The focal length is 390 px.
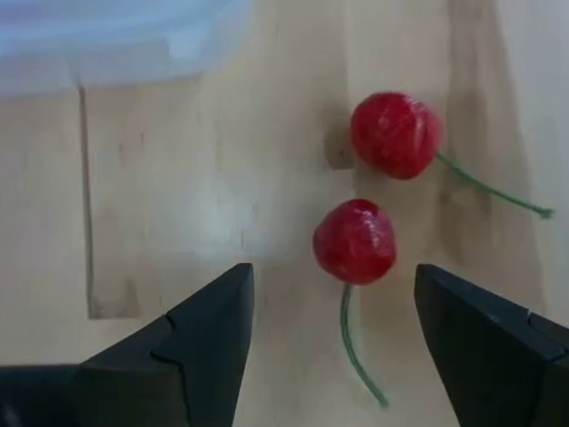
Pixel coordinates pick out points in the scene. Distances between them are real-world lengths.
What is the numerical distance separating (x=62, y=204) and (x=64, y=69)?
0.045m

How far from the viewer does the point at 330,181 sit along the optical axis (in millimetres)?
129

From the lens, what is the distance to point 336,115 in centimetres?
13.0

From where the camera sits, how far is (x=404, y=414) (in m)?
0.125

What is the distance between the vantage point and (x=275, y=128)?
0.428 ft

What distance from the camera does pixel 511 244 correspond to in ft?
0.415

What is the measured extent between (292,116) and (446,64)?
0.056 m

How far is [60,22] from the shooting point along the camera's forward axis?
0.134m

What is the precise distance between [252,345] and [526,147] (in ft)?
0.372

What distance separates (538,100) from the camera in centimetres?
12.8

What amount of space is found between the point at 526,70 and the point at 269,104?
0.292 ft

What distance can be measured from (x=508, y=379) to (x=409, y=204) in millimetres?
71

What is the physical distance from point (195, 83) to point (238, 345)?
8.8 cm

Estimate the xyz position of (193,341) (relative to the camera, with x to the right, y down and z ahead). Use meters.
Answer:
(-0.015, 0.021, 0.066)

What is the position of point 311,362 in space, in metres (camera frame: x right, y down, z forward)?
(0.009, 0.048, 0.126)

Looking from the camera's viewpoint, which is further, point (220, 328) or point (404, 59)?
point (404, 59)

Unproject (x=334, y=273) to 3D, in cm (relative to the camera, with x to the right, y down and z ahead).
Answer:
(1.5, 1.8, 11.5)

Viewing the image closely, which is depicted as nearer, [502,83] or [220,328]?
[220,328]

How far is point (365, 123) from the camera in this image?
114 mm

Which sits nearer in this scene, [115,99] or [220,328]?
[220,328]

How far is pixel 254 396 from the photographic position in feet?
0.416
